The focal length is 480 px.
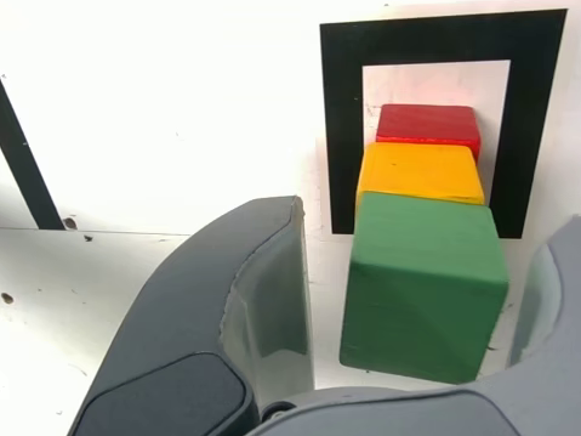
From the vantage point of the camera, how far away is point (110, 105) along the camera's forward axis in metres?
0.247

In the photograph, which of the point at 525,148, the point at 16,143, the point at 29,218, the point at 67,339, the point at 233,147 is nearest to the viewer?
the point at 525,148

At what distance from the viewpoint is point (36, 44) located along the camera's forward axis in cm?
23.8

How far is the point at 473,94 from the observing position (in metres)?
0.207

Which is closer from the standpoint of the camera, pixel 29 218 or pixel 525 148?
pixel 525 148

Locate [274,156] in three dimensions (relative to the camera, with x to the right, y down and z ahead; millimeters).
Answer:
(-8, -31, 243)

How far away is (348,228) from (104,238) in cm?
15.2

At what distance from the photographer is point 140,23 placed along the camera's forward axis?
8.77 inches

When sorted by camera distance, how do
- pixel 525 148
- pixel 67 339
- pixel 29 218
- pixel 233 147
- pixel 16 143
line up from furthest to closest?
pixel 67 339
pixel 29 218
pixel 16 143
pixel 233 147
pixel 525 148

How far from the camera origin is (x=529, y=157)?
0.216 metres

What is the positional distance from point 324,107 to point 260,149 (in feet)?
0.132

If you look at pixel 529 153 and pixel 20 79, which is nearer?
pixel 529 153

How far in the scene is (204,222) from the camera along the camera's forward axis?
273 millimetres

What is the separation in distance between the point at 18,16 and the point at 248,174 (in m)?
0.132

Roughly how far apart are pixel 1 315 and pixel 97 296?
0.315ft

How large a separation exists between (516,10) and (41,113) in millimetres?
235

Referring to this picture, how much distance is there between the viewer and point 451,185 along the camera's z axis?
0.152 m

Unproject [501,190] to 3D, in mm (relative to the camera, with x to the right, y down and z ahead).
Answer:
(102, -13, 227)

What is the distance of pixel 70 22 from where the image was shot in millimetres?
229

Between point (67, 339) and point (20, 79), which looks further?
point (67, 339)

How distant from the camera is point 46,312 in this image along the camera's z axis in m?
0.346

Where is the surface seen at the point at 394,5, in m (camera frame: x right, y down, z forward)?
(0.043, -0.086, 0.197)

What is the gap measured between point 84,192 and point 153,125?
0.222 feet
